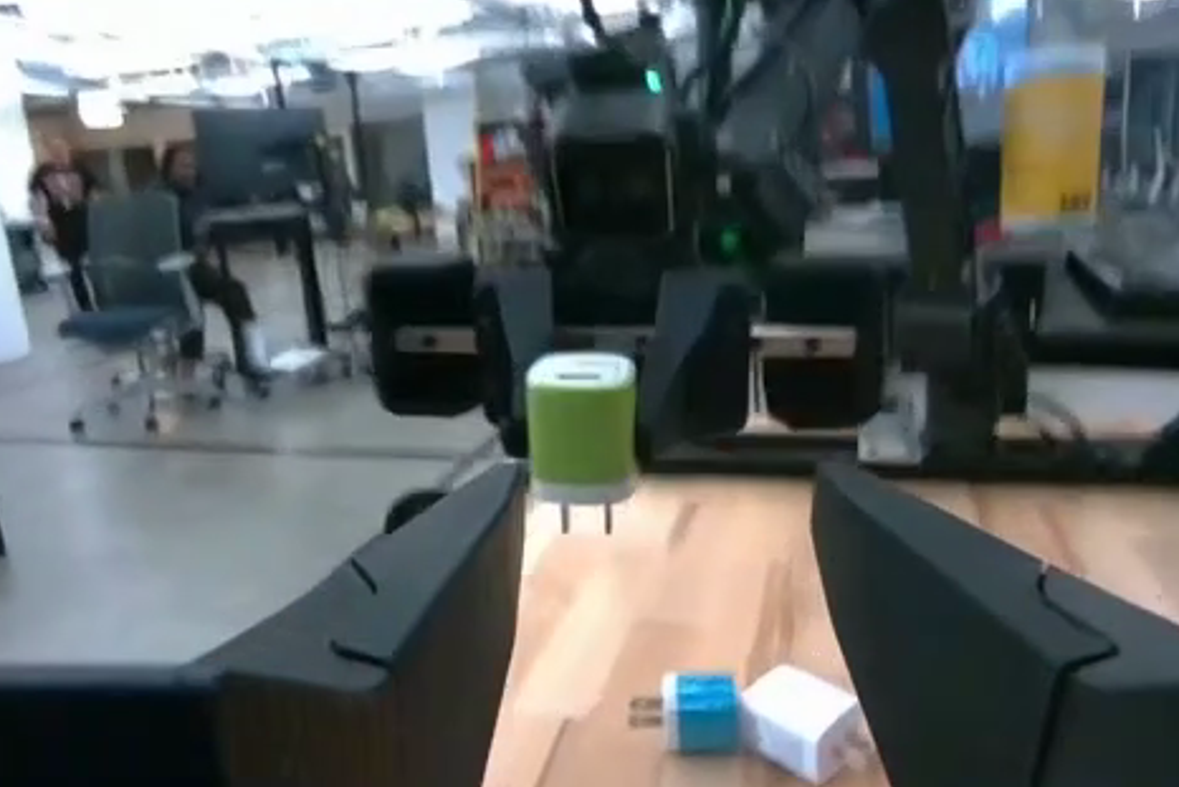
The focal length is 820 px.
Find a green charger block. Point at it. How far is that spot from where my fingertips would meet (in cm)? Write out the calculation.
Where the fingertips would meet: pixel (678, 493), depth ≈ 11.0 cm
Green charger block: pixel (580, 380), depth ≈ 20.9 cm
Forward = object depth - fingertip depth = 20.9 - 11.0 = 9.9 cm
Right of the fingertips ≈ -1.6 cm
Down from the fingertips ≈ -1.1 cm
Total distance = sqrt(forward^2 + right^2 + down^2) = sqrt(9.9^2 + (-1.6)^2 + (-1.1)^2) = 10.1 cm
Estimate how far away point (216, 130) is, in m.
3.847
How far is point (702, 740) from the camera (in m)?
0.373
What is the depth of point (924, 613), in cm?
7.8
